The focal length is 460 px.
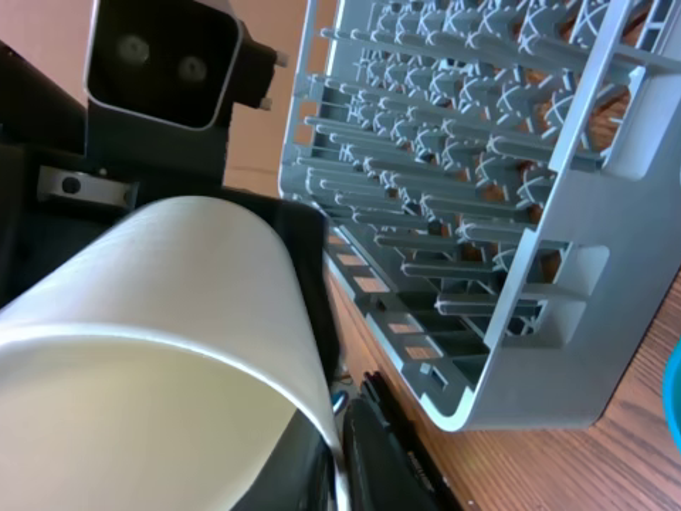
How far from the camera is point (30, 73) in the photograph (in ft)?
0.653

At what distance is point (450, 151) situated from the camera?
15.86 inches

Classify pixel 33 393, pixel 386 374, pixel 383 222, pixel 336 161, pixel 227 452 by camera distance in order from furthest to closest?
1. pixel 336 161
2. pixel 386 374
3. pixel 383 222
4. pixel 227 452
5. pixel 33 393

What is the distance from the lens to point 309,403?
72 mm

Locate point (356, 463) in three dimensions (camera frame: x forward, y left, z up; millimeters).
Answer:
(67, -2, -30)

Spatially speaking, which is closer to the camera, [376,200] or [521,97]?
[521,97]

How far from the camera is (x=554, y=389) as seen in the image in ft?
0.882

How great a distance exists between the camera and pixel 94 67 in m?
0.147

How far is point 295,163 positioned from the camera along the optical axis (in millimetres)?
650

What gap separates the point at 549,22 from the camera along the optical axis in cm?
32.3

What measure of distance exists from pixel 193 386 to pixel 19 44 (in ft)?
2.399

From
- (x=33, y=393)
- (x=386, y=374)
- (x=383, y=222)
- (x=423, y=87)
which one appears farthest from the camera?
(x=386, y=374)

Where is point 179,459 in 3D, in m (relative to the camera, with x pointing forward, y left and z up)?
(0.118, 0.042, -0.053)

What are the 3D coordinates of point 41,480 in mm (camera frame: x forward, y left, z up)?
(97, 64, -48)

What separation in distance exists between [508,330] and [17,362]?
0.224 m

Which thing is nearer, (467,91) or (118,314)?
(118,314)

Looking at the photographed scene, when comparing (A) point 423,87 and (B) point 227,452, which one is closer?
(B) point 227,452

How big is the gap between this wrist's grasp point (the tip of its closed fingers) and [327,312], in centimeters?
3.9

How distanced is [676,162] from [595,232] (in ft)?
0.163

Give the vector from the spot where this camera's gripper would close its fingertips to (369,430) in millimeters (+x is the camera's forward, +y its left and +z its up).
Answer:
(-18, -6, 5)

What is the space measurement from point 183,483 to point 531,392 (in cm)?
21.1

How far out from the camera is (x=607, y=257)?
236 mm

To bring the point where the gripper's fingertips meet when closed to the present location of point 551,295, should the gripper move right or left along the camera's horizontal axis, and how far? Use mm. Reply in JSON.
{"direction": "right", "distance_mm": 109}

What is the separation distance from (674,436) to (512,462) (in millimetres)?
147

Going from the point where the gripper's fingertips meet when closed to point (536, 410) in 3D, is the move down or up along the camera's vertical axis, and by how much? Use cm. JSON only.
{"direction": "down", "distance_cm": 5.8}

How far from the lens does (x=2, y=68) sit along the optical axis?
18.9 cm

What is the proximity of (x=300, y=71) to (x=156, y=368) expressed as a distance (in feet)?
1.809
